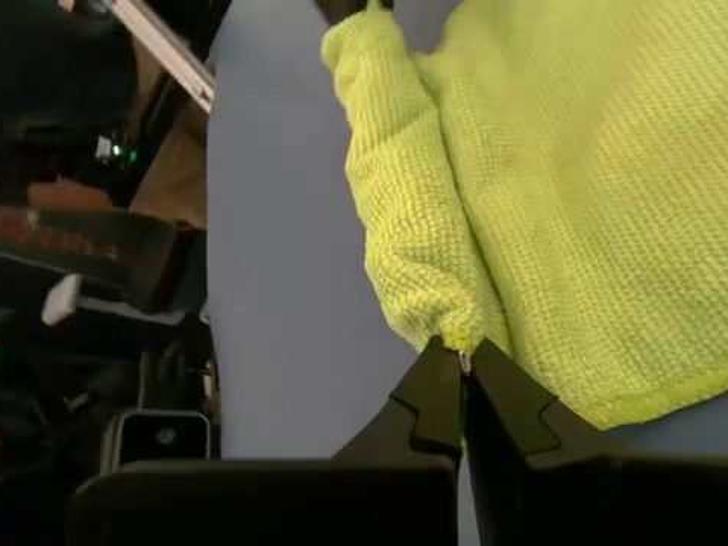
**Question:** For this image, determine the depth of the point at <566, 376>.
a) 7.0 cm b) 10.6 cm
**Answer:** b)

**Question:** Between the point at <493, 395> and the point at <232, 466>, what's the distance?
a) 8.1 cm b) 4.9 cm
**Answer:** b)

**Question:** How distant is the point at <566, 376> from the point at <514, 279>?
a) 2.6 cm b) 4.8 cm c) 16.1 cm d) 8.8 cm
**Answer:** a)

